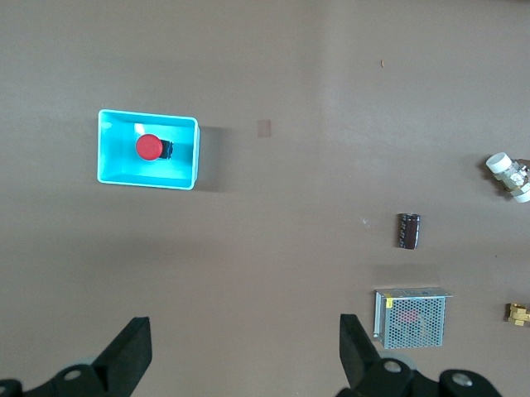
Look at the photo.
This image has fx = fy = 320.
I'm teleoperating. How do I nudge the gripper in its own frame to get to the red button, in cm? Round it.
It's 16 centimeters to the left, 11 centimeters up and 31 centimeters forward.
